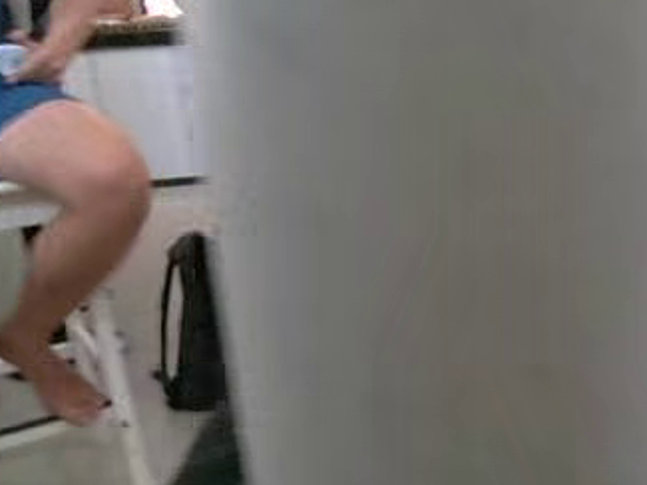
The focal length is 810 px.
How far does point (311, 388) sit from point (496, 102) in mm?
22

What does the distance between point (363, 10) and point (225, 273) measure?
0.068 feet

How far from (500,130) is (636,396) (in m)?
0.020

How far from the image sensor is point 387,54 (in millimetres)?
51

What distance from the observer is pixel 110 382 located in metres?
1.201

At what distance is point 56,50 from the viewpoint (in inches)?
46.56

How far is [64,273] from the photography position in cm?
111.0

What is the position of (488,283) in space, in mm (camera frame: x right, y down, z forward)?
(11, 3, 51)

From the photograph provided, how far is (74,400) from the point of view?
1218 mm

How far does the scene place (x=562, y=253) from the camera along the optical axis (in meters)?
0.051

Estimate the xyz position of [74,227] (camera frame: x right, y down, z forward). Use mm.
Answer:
(-308, -15, 1083)

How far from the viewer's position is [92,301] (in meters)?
1.164

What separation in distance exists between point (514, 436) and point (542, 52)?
24 mm

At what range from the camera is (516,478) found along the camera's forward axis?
0.051 metres

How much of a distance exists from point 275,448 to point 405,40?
28 millimetres

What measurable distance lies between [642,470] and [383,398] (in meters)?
0.019

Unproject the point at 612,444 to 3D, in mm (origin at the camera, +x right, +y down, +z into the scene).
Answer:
(19, 14, 51)

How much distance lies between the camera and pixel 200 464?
0.067m
